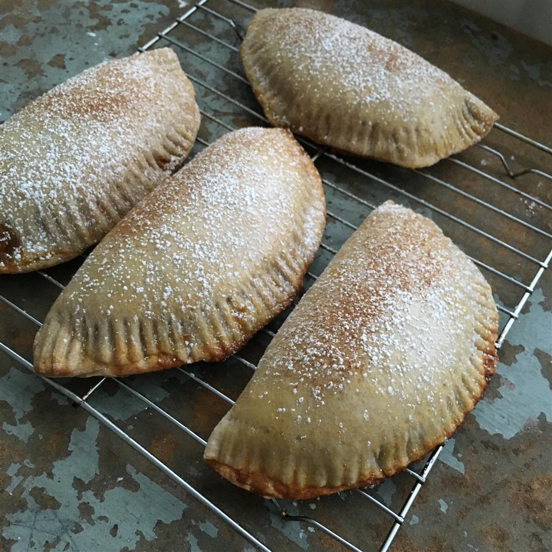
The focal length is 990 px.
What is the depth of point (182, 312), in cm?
44.4
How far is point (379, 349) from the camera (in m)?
0.423
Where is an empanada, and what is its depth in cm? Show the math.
Pixel: (363, 367)
Edges: (253, 489), (462, 254)
Apparent size = √((462 - 253)² + (489 - 254)²) = 314 px
Actual size ≈ 13.5 cm
Depth = focal length × actual size / apparent size = 990 × 13.5 / 314 = 42.6 cm
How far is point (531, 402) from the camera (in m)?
0.467
